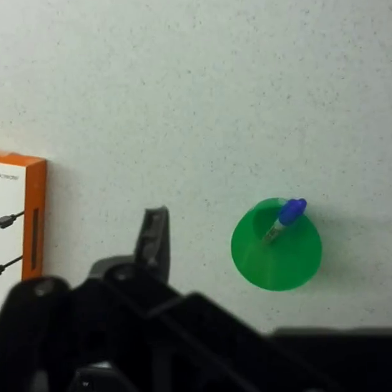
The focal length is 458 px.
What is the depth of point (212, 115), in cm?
46.8
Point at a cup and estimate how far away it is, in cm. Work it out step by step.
Pixel: (274, 263)
Opposite edges: (257, 203), (293, 289)
Size in pixels = √((293 − 257)² + (289 − 203)²) = 93 px
Actual size ≈ 8.2 cm
Depth = focal length × actual size ÷ size in pixels = 458 × 8.2 ÷ 93 = 40.4 cm
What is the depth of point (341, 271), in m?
0.476
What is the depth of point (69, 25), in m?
0.476
